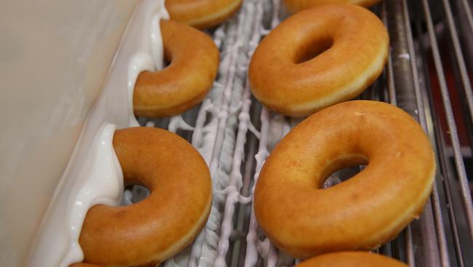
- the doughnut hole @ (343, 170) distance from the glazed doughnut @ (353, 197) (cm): 6.7
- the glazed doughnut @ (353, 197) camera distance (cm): 33.2
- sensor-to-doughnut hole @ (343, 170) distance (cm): 39.7
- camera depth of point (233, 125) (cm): 44.0
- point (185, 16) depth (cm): 48.8
